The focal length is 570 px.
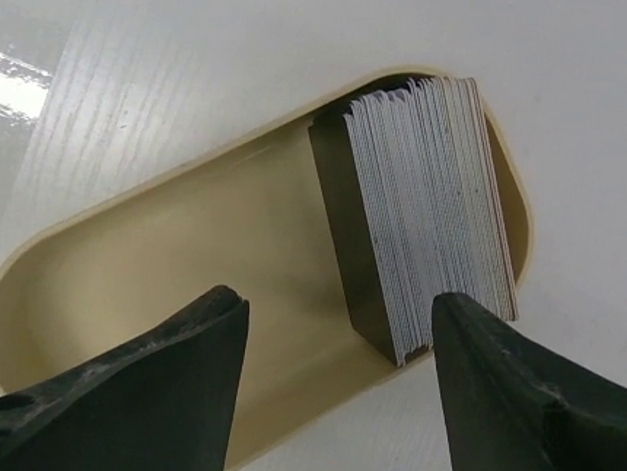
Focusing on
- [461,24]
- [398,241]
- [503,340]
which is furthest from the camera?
[461,24]

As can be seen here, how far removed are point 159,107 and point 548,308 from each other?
7.67 inches

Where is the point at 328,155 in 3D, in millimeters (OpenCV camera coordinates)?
(6, -29, 208)

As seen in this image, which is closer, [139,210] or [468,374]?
[468,374]

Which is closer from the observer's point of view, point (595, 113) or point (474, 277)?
point (474, 277)

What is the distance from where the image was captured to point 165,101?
0.725 ft

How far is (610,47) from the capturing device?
10.02 inches

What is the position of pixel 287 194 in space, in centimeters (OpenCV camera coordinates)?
(-1.0, -1.6, 23.0)

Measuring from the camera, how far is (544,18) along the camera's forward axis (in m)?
0.25

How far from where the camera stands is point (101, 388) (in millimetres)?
78

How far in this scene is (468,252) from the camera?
0.19m

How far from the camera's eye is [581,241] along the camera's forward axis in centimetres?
26.4

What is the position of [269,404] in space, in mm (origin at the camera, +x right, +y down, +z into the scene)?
(-17, 66, 227)

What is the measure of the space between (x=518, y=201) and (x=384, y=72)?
76 millimetres

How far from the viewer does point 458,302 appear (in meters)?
0.12

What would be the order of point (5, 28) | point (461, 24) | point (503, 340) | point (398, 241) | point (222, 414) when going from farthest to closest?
point (461, 24) > point (5, 28) > point (398, 241) > point (222, 414) > point (503, 340)

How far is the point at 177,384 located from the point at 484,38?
20.8 cm

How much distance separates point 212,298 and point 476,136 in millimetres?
105

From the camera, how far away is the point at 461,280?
0.19 m

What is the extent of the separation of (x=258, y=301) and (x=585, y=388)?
168 mm

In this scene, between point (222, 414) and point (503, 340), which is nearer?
point (503, 340)

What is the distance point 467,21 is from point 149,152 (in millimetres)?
143

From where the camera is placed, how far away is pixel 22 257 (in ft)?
0.67
